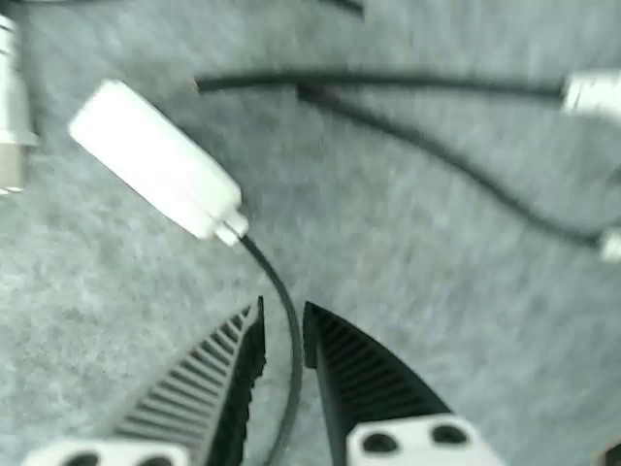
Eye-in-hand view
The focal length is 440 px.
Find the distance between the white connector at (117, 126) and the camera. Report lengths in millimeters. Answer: 116
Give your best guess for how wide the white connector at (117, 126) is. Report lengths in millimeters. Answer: 20
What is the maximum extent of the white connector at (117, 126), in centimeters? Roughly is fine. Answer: 6
